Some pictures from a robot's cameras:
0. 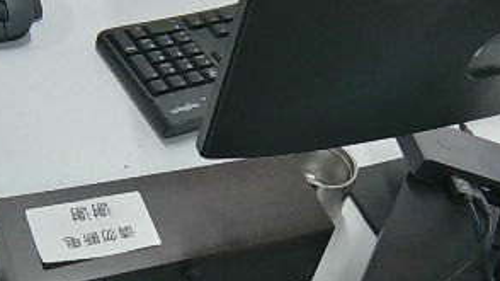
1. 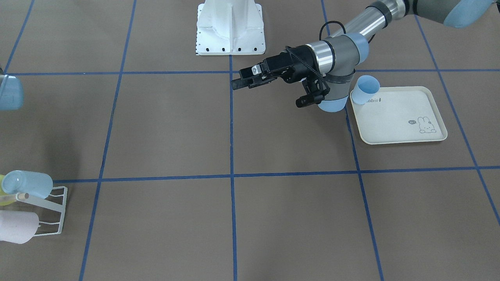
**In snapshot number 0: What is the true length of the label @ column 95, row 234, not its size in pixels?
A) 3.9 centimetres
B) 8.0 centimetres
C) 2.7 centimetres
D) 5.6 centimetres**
B

